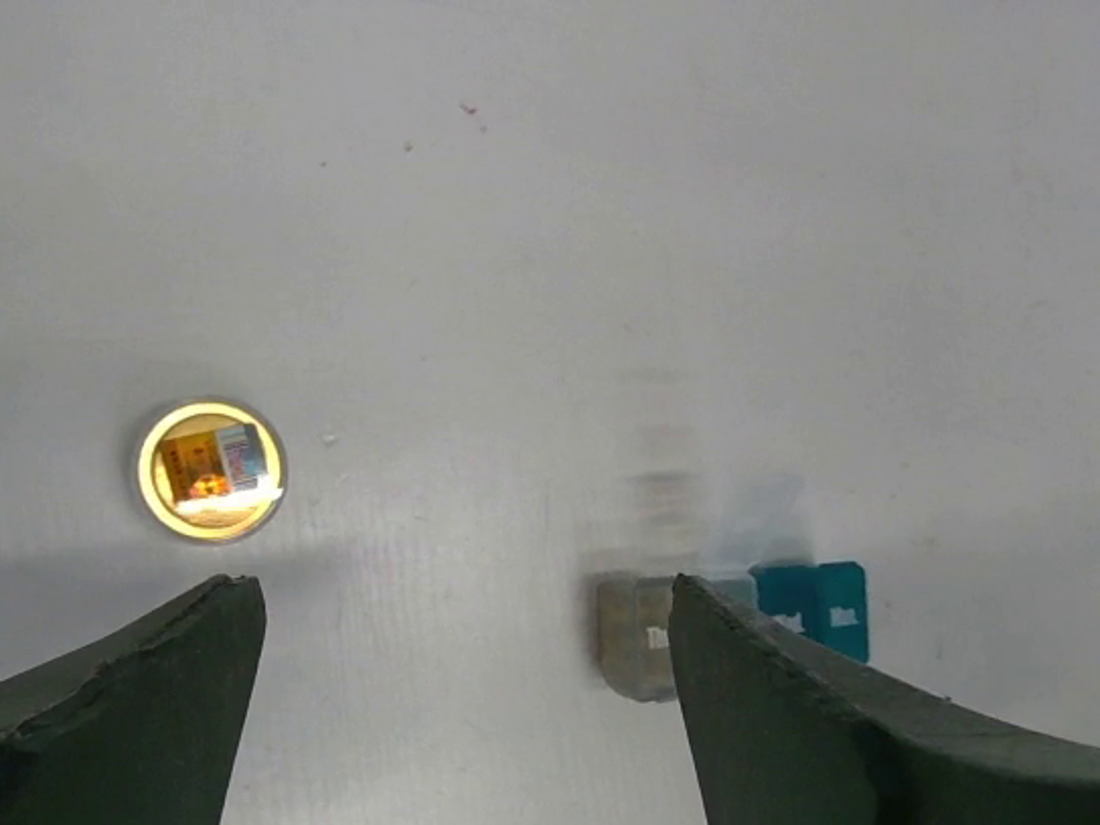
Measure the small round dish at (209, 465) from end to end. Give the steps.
Actual size ≈ 3.7 cm
Edges: (160, 419), (263, 522)
Size in pixels = √((263 − 160)² + (522 − 419)²) = 146 px
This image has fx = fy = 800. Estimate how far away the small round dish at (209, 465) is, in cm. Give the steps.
Depth = focal length × actual size / size in pixels = 800 × 3.7 / 146 = 20.3 cm
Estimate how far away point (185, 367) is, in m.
0.22
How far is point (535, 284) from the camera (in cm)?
26.8
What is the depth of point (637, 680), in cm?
25.7
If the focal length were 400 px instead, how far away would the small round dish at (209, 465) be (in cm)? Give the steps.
Depth = focal length × actual size / size in pixels = 400 × 3.7 / 146 = 10.1 cm
